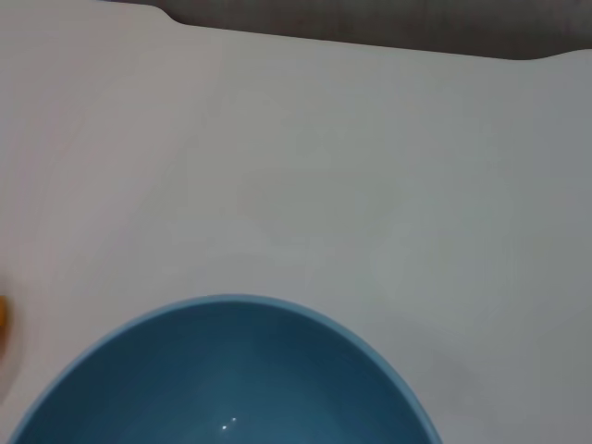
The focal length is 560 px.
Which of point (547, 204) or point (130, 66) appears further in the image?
point (130, 66)

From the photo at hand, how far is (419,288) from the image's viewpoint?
323 mm

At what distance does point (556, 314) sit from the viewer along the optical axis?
0.303 m

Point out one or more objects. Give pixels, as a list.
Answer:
- bowl (221, 379)

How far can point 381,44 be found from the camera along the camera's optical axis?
0.473m

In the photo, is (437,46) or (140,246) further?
(437,46)

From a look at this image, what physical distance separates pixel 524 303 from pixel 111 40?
409 millimetres

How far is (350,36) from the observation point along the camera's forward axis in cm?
47.6

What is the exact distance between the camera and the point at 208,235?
1.191 ft

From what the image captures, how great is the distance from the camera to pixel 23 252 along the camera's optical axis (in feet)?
1.234

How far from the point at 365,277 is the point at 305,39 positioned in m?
0.235

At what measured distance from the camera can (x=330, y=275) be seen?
334 millimetres

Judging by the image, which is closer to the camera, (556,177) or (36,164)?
(556,177)

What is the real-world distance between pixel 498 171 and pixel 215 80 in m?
0.231

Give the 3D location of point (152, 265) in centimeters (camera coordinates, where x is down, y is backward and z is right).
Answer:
(2.6, -35.6, -9.5)

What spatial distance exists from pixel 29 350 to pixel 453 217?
0.872 ft

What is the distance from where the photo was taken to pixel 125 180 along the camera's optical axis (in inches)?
15.83

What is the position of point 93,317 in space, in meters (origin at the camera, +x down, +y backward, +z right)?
(0.057, -0.338, -0.125)
